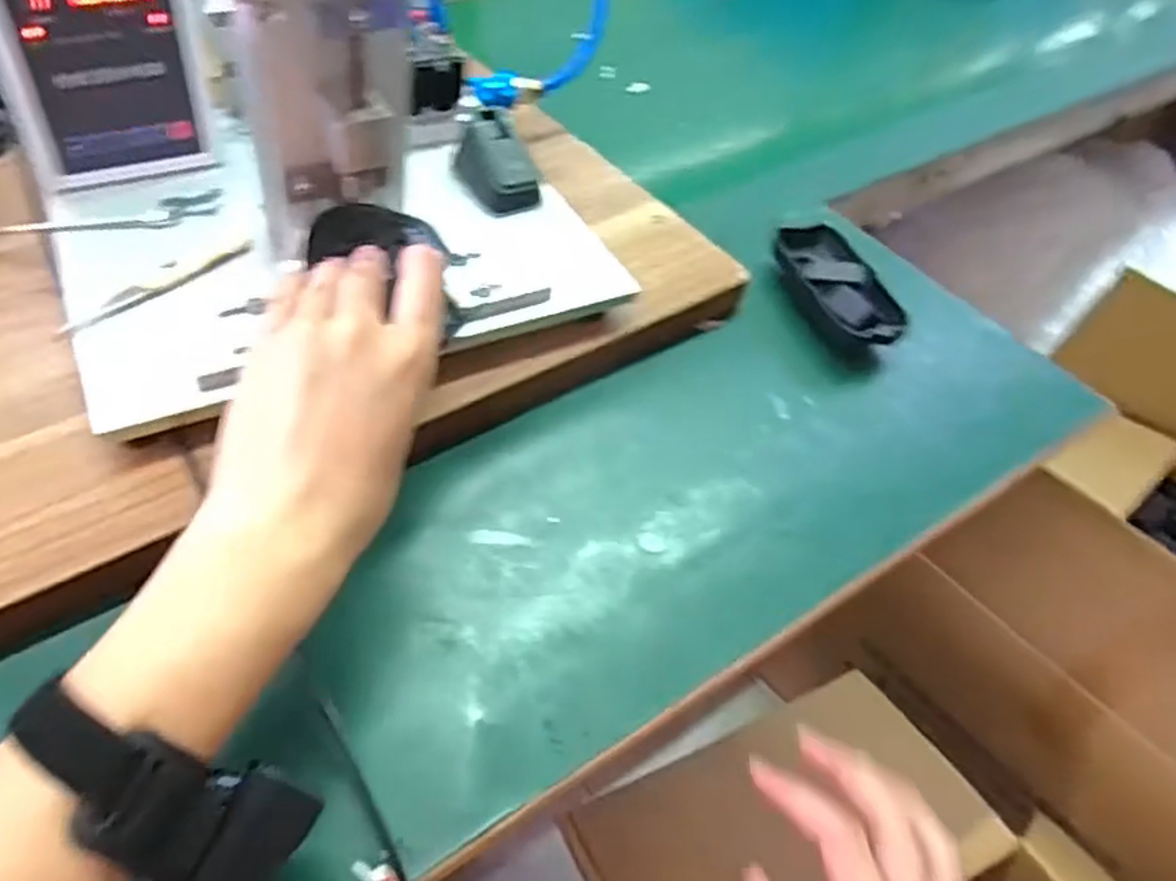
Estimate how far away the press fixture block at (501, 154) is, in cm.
52.8
